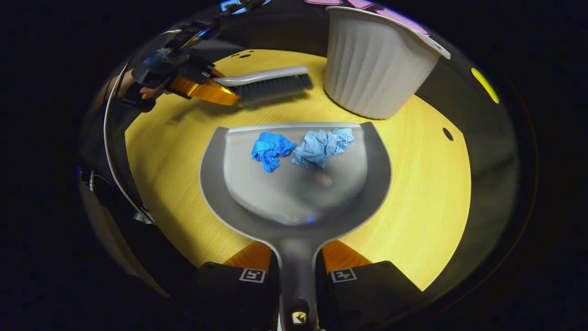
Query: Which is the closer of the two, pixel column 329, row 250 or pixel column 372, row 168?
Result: pixel column 329, row 250
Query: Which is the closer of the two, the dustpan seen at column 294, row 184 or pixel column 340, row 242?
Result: pixel column 340, row 242
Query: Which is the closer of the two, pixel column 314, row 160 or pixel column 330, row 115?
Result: pixel column 314, row 160
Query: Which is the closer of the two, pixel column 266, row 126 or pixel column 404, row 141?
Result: pixel column 266, row 126
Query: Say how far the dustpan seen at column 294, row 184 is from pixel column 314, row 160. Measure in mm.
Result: approx. 40 millimeters
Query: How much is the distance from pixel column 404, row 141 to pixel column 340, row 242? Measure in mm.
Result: approx. 249 millimeters
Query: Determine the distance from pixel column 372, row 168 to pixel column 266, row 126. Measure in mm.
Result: approx. 143 millimeters
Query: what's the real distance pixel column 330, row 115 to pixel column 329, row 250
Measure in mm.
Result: approx. 245 millimeters
